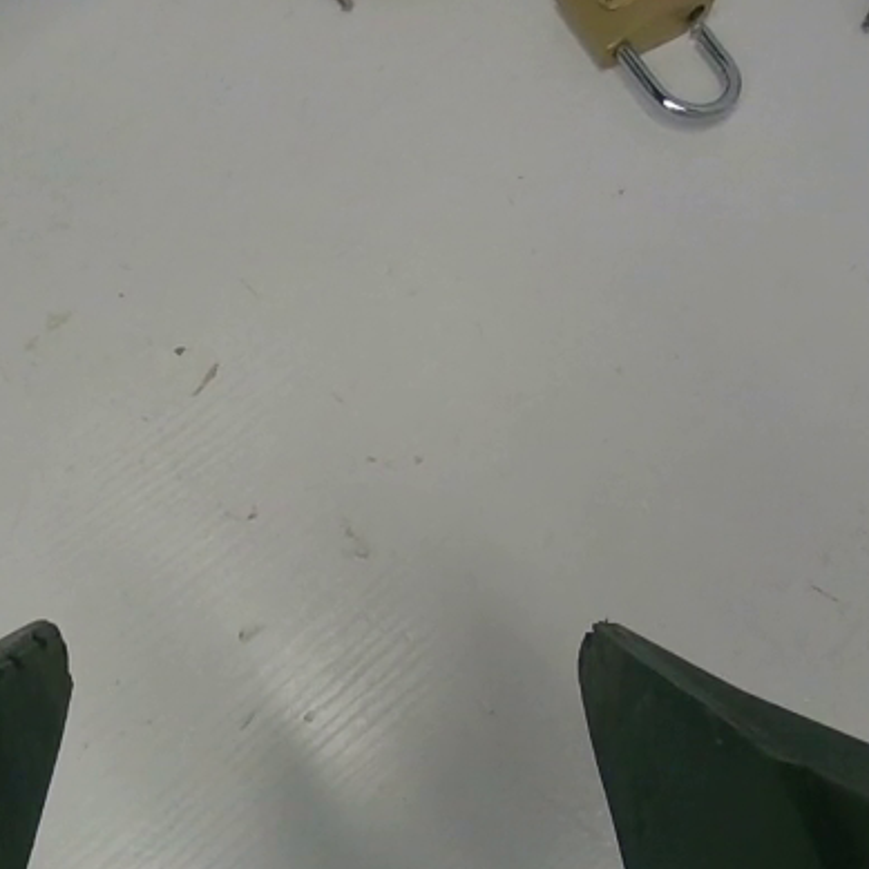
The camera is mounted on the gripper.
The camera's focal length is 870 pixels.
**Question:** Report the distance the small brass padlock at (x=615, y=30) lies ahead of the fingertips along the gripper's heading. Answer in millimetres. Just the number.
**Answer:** 281

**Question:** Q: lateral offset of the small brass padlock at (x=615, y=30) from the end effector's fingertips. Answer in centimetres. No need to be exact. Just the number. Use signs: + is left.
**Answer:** -11

